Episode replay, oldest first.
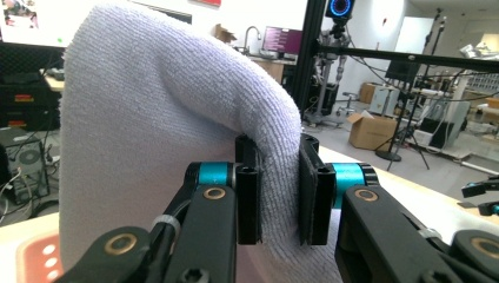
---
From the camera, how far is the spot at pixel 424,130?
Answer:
roughly 3.14 m
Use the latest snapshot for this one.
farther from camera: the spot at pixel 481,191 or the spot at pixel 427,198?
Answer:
the spot at pixel 427,198
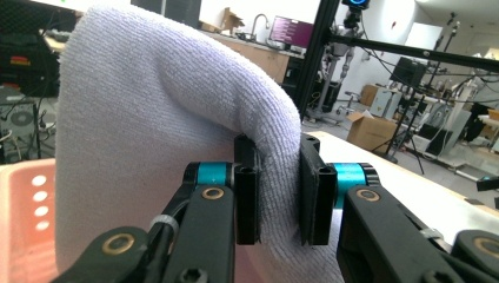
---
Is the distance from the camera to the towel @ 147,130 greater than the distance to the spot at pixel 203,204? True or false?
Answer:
true
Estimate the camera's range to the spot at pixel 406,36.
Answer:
roughly 4.62 m
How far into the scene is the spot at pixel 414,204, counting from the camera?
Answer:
roughly 0.50 m
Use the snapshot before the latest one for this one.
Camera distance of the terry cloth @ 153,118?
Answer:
roughly 0.10 m
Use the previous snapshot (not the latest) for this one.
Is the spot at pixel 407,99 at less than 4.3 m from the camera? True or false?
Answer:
true
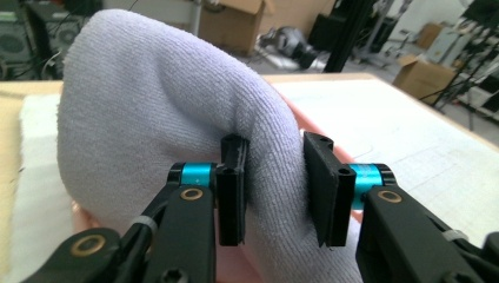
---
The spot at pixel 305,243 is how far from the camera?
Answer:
roughly 0.09 m
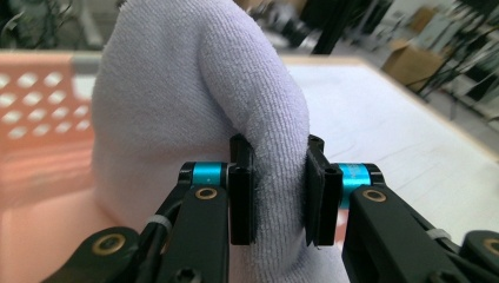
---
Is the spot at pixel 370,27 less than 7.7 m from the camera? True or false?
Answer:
true
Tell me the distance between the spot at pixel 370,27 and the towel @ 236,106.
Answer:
roughly 4.44 m
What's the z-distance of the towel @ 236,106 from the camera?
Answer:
roughly 0.09 m
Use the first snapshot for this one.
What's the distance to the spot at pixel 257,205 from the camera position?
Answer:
roughly 0.08 m
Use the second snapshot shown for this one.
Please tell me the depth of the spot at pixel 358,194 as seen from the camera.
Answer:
roughly 0.07 m
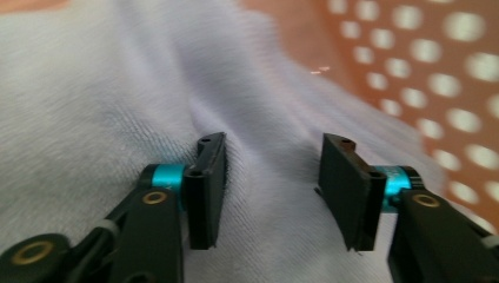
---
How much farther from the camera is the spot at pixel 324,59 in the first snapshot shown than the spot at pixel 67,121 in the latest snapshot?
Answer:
3.65 m
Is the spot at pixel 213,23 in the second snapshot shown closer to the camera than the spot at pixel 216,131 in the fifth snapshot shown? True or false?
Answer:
false
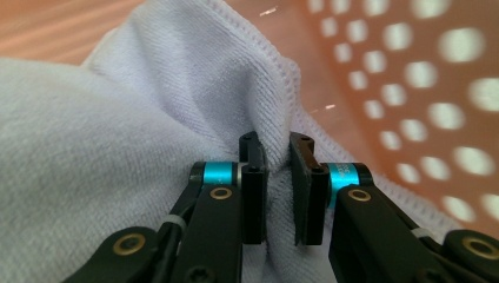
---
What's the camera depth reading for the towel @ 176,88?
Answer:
roughly 0.10 m
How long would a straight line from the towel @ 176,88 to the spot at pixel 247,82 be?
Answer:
roughly 0.03 m
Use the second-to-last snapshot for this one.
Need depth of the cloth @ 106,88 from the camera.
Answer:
roughly 0.09 m
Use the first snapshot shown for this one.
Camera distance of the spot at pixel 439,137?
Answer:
roughly 3.09 m
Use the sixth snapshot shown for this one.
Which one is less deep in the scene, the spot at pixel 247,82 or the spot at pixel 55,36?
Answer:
the spot at pixel 247,82
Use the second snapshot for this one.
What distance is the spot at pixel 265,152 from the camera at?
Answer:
roughly 0.09 m
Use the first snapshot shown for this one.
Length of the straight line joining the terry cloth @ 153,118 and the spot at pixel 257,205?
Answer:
roughly 0.05 m
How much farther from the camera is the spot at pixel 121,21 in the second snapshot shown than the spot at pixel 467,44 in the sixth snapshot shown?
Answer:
0.03 m
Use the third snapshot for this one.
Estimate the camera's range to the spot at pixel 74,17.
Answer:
roughly 1.31 m
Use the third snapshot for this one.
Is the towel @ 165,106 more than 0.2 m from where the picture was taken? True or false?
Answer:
false
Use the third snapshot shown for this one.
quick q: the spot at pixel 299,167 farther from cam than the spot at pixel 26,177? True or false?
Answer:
false
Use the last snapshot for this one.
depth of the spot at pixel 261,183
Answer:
roughly 0.08 m
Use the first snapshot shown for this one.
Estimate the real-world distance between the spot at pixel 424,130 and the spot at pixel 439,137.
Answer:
roughly 0.19 m
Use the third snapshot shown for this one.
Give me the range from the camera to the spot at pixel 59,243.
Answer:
roughly 0.19 m
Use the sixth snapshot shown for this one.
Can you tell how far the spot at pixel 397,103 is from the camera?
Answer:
roughly 0.10 m
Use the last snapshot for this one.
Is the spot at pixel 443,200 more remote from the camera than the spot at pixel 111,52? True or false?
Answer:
false
